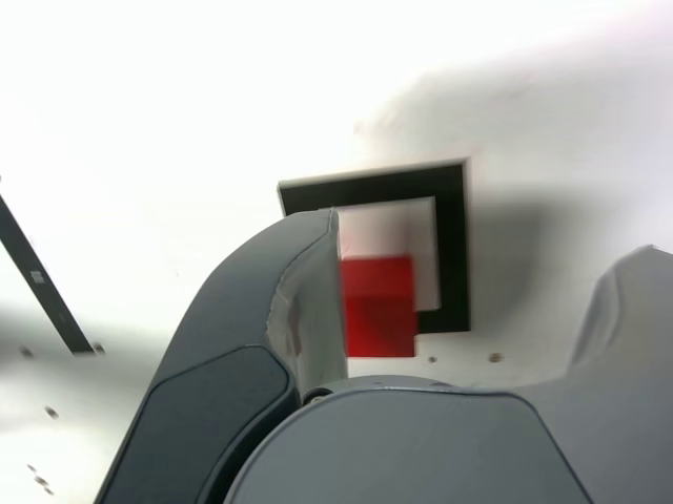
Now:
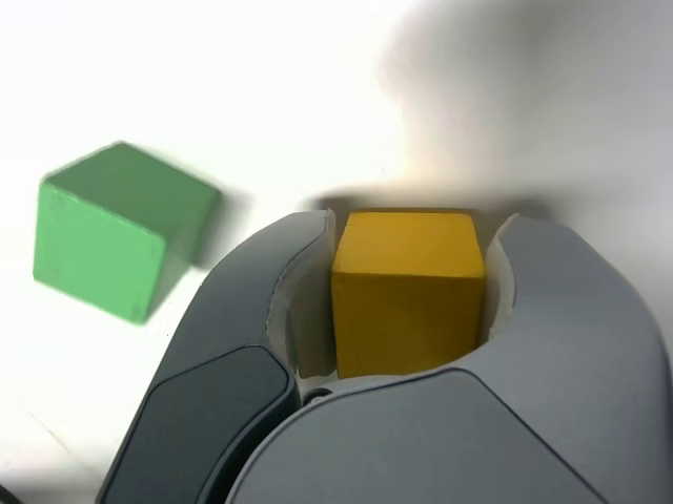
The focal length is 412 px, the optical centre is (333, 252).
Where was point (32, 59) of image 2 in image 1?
out of view
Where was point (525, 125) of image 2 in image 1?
out of view
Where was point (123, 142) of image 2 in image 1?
out of view
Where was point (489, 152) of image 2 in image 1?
out of view
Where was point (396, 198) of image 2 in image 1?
out of view
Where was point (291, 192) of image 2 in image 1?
out of view
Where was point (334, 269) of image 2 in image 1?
moved
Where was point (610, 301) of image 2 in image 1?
out of view
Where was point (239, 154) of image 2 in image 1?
out of view
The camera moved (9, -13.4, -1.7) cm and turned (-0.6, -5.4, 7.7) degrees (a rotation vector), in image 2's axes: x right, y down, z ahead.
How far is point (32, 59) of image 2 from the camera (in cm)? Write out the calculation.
Same point in image 1: out of view, so can't triangulate
Depth ~ 13.9 cm
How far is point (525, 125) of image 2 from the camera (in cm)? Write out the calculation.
Same point in image 1: out of view, so can't triangulate
Depth ~ 12.6 cm
